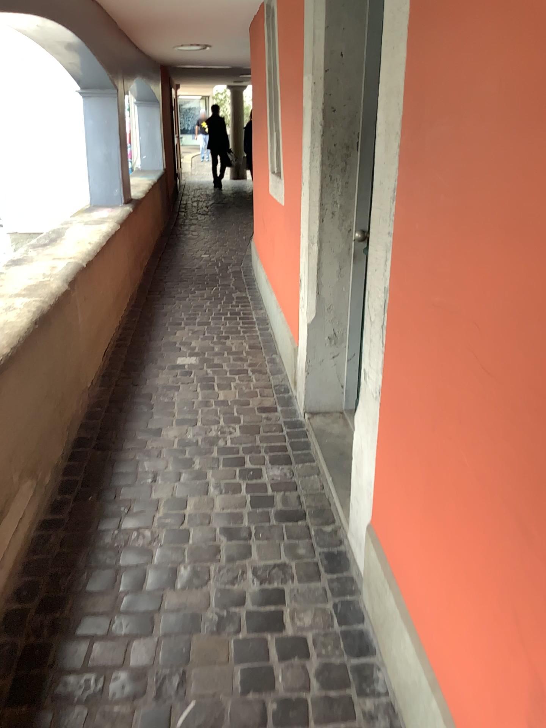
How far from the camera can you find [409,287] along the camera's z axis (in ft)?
4.27

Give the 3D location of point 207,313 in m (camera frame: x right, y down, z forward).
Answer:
(-0.45, -0.30, 4.26)

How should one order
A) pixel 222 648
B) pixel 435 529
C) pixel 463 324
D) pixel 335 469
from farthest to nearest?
pixel 335 469
pixel 222 648
pixel 435 529
pixel 463 324

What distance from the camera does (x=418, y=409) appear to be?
50.4 inches

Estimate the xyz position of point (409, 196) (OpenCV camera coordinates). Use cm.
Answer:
(29, -33, 126)

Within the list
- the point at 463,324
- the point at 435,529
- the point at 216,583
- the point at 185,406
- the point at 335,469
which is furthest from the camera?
the point at 185,406

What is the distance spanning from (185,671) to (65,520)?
79 cm

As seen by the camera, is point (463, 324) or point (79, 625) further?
point (79, 625)

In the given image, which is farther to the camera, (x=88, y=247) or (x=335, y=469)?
(x=88, y=247)

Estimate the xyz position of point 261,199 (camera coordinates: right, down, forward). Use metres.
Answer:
(-0.07, -1.01, 3.88)

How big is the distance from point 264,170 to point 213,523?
7.80 feet

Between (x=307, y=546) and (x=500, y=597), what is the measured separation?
3.70 ft

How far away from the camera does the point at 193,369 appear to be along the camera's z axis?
10.9 ft

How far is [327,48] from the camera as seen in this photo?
2234mm

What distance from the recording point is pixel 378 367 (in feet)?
5.40

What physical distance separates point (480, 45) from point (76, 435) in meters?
2.26

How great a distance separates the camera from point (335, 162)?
2410mm

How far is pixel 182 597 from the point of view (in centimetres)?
178

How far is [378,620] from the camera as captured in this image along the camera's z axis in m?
1.60

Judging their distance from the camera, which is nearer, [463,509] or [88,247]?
[463,509]

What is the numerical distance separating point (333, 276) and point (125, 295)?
6.83 ft

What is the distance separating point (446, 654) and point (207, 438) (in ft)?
5.32

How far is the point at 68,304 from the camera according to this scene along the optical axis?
261cm
